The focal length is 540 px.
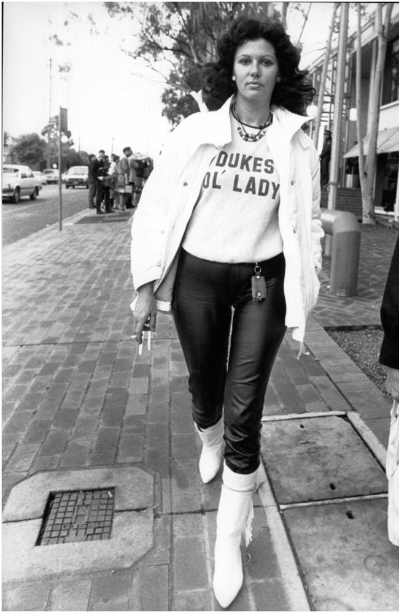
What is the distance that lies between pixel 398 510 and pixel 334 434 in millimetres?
1132

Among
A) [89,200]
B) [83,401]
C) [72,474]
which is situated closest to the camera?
[72,474]

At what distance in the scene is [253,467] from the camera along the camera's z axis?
2229 mm

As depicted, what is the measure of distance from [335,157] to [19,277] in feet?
18.5

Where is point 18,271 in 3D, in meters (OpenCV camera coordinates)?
(-2.83, -0.55, 8.50)

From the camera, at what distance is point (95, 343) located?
5035 mm

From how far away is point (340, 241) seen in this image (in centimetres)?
655

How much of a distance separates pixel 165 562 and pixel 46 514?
71 centimetres

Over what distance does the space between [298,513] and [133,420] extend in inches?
52.5

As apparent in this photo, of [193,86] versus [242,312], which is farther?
[193,86]

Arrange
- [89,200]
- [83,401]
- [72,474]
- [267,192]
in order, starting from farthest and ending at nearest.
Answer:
1. [89,200]
2. [83,401]
3. [72,474]
4. [267,192]

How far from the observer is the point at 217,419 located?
2.71 metres

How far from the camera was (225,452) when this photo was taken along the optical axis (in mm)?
2264

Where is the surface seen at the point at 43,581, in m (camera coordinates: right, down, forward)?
(-0.63, 1.11, 2.19)

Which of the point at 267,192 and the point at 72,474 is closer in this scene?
the point at 267,192

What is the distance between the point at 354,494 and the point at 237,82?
1.99m

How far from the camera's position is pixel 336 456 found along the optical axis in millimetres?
3006

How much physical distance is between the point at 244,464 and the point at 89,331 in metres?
3.44

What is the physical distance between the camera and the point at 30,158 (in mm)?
78500

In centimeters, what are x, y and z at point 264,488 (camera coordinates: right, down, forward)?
(33, 92, 274)

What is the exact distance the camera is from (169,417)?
11.6 feet

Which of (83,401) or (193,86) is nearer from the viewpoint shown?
(83,401)

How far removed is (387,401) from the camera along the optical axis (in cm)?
370
